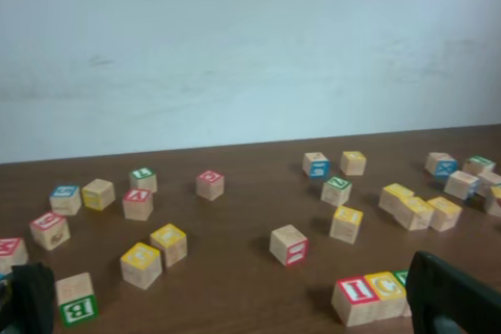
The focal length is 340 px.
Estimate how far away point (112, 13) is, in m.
0.524
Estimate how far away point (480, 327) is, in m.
0.066
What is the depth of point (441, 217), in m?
0.437
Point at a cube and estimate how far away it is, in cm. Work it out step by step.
Location: (141, 258)
Opposite edges: (132, 283), (150, 246)
Apparent size = √((150 - 132)² + (283 - 246)²) = 41 px
Actual size ≈ 4.2 cm
Depth = focal length × actual size / apparent size = 340 × 4.2 / 41 = 34.8 cm
